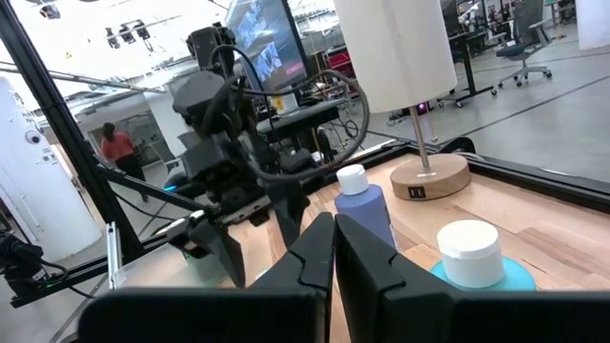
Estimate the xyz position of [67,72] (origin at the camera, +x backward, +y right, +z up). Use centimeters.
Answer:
(-387.6, -302.3, 126.9)

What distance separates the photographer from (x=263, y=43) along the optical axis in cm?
131.8

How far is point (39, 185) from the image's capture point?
3357 mm

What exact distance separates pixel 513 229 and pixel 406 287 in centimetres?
42.3

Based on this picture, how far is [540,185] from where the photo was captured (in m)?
0.443

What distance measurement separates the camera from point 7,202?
3221 millimetres

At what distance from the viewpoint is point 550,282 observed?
0.307 m

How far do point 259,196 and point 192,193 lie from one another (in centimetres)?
73.5

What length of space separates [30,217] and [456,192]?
4.316 m

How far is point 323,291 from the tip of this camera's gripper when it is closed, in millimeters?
52

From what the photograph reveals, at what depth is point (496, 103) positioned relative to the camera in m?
3.805

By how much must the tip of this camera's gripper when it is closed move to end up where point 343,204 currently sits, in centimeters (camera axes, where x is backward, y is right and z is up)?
(-24.2, 3.3, -1.7)

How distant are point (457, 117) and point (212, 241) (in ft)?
13.429

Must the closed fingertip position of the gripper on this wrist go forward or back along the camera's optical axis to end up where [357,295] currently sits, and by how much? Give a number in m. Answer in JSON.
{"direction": "back", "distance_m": 0.034}

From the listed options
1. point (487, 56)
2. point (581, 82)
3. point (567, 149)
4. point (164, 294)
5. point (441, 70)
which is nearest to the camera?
point (164, 294)

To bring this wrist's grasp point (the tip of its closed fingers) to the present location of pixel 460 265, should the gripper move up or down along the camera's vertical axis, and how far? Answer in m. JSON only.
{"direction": "down", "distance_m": 0.045}

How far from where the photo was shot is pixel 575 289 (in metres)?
0.295

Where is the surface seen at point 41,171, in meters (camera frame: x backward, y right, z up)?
(-3.372, -2.914, 0.020)

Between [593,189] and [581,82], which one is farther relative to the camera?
[581,82]

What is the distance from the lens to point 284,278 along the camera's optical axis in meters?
0.062

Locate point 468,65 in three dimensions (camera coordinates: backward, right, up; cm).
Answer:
(-426.9, 227.1, 149.9)

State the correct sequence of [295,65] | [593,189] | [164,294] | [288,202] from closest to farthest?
[164,294], [288,202], [593,189], [295,65]

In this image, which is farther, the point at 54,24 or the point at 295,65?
the point at 54,24

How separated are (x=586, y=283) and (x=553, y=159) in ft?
8.457

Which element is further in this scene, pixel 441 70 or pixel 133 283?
pixel 133 283

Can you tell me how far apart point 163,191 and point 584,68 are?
5041 mm

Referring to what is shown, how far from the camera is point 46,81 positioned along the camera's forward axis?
61.9 cm
